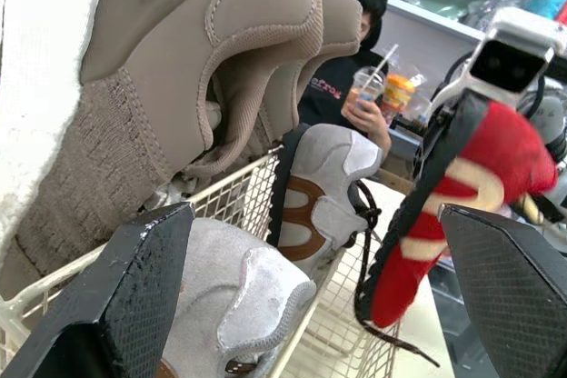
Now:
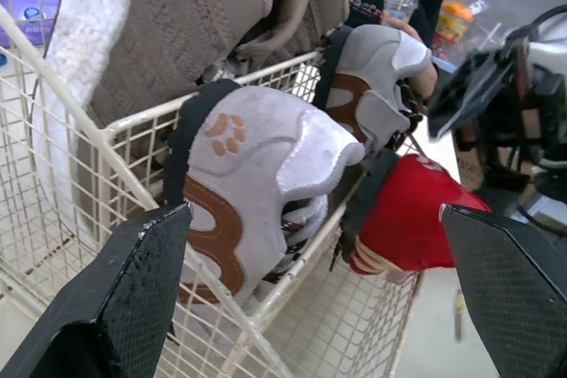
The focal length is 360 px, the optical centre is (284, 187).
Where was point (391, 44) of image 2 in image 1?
[342, 147]
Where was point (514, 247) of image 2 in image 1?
on the gripper
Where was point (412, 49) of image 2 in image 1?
[364, 152]
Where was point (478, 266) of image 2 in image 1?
on the gripper
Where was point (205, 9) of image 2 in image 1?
[142, 147]
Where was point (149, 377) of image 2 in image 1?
on the gripper
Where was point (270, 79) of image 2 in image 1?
[219, 193]
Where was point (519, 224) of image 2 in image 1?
on the gripper
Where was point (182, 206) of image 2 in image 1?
on the gripper
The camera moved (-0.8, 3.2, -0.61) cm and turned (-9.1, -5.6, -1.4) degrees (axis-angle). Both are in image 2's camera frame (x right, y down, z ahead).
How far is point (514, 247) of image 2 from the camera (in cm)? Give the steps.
In image 1: it moves with the camera, so can't triangulate
Estimated depth ≈ 6.9 cm
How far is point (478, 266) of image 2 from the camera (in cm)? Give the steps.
In image 1: it moves with the camera, so can't triangulate
Estimated depth ≈ 8.4 cm
